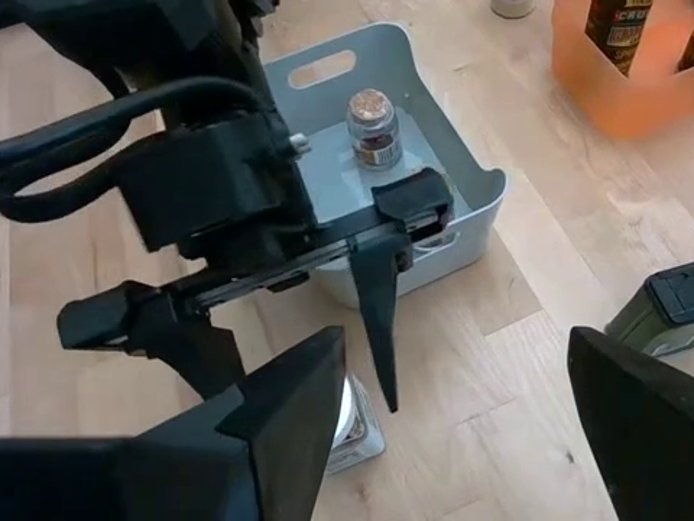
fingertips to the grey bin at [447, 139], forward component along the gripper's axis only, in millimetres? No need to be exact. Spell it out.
Two hundred seventy-eight millimetres.
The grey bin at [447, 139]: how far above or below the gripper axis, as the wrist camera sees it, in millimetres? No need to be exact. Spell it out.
Up seventeen millimetres.
